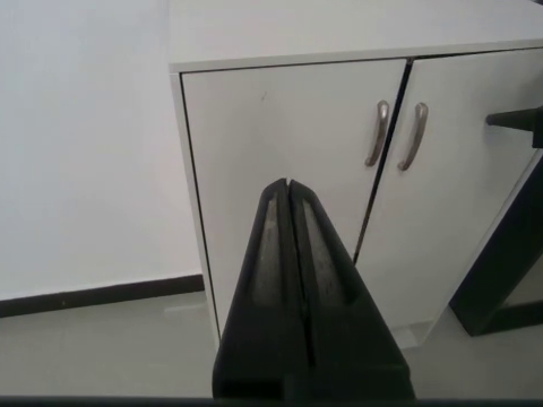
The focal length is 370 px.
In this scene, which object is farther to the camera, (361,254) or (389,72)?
(361,254)

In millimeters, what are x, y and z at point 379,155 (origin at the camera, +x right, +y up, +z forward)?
(144, 64, 502)

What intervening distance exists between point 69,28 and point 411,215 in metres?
0.626

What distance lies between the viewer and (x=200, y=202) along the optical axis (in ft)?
1.541

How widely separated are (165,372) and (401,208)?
708mm

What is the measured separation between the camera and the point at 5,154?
2.278ft

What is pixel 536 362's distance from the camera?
39.11 inches

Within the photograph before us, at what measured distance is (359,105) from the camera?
438 mm

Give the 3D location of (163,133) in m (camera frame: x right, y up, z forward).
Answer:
(-0.216, 0.138, 0.734)

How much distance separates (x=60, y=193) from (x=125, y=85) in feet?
0.964

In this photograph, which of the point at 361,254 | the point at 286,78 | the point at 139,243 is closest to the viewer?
the point at 286,78

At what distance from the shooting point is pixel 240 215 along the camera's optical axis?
0.509 meters

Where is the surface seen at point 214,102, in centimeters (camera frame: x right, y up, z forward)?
(-6.0, 10.6, 38.9)

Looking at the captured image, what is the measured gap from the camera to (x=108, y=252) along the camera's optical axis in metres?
0.914

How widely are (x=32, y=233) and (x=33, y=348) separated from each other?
1.102ft

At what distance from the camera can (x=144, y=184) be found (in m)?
0.803

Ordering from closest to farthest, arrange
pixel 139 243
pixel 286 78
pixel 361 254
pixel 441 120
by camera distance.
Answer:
pixel 286 78 → pixel 441 120 → pixel 361 254 → pixel 139 243

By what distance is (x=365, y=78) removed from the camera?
16.38 inches

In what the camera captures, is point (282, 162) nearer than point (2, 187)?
Yes

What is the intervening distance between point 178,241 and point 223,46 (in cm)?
64.3

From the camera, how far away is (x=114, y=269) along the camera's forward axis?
95.9 cm

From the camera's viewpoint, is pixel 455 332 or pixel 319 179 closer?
pixel 319 179

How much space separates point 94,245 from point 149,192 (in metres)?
0.219
